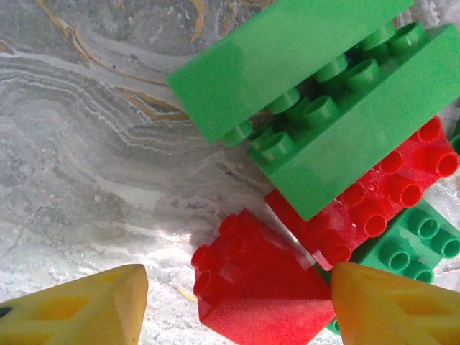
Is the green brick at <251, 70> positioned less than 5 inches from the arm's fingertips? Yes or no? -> yes
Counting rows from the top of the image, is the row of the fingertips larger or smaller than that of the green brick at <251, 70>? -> larger
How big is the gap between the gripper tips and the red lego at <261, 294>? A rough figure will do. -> roughly 1 centimeter
